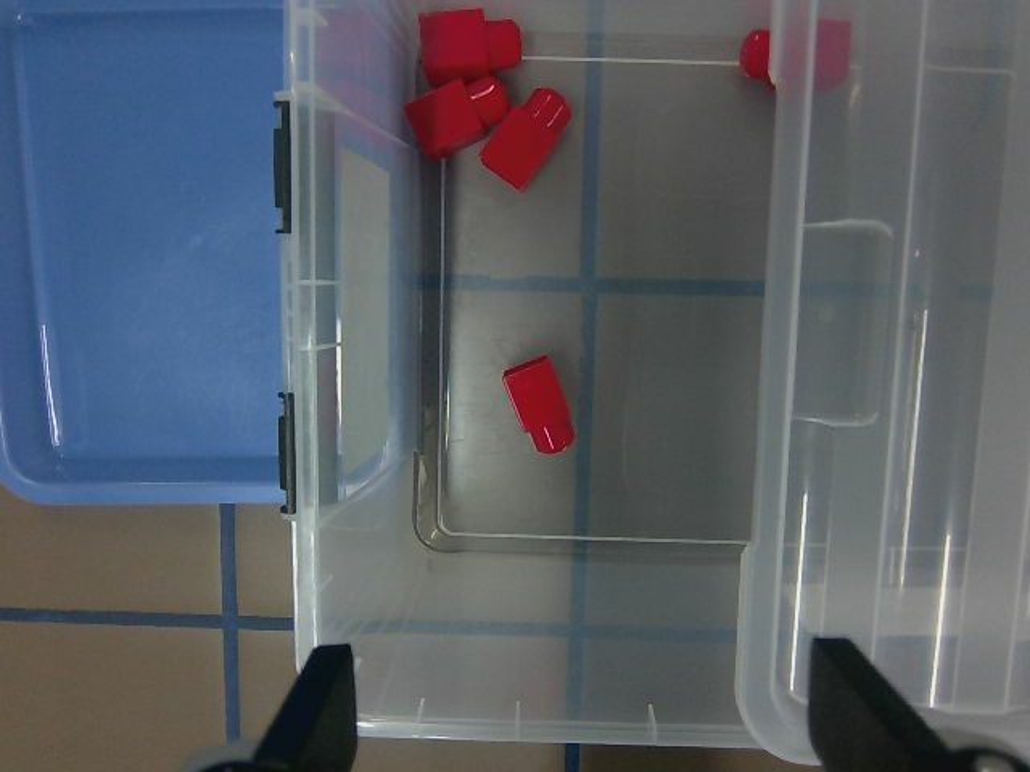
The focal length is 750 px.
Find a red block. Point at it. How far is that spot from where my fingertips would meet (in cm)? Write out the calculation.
Where the fingertips would meet: at (577, 656), depth ≈ 16.0 cm
Red block: at (523, 140), depth ≈ 42.7 cm
Ahead = object depth − fingertip depth = 42.7 − 16.0 = 26.7 cm
Right of the fingertips ≈ -1.0 cm
Down from the fingertips ≈ -20.0 cm
Straight-line distance = √(ahead² + right² + down²) = √(26.7² + (-1.0)² + (-20.0)²) = 33.4 cm
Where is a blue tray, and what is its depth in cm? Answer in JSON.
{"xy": [140, 344], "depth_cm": 48.2}
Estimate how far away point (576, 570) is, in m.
0.498
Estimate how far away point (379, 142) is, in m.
0.380
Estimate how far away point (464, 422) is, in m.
0.486
